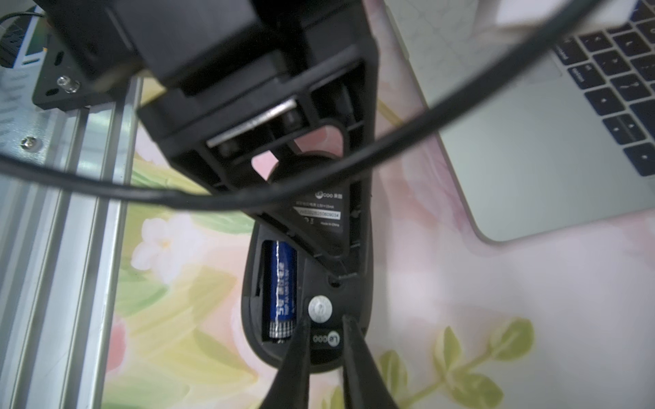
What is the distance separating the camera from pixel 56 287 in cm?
14.6

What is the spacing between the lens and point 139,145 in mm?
175

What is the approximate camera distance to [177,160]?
6.5 centimetres

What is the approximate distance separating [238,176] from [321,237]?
0.04m

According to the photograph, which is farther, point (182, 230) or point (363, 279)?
point (182, 230)

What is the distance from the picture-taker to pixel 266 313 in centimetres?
10.4

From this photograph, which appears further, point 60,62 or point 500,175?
point 60,62

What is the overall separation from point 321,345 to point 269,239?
4.9 cm

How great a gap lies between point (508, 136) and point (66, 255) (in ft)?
0.96

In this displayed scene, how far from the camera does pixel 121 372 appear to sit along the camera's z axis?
12.8cm

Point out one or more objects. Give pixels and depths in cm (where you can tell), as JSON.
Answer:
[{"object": "black mouse", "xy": [320, 216]}, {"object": "blue battery", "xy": [281, 283], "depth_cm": 10.4}, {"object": "wireless mouse receiver", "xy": [325, 339], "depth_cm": 9.6}]

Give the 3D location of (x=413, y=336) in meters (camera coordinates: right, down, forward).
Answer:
(0.047, 0.067, 0.120)

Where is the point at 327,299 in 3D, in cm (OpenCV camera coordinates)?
(0.1, 4.1, 10.0)

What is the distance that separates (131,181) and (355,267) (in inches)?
6.74

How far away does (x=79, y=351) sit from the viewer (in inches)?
5.23

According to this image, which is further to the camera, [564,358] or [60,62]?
[60,62]

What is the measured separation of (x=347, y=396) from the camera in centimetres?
8.8

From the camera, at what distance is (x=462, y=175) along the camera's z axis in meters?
0.13
